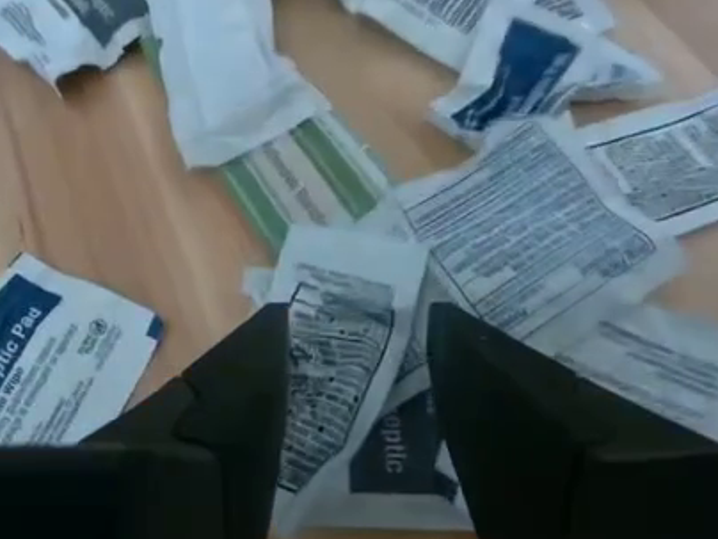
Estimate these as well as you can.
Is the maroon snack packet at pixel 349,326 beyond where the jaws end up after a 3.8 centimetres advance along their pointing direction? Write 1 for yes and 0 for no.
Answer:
Not in frame.
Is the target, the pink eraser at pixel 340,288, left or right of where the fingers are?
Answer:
Not found.
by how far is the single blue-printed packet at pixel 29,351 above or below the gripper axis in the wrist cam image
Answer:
Down 1.6 centimetres.
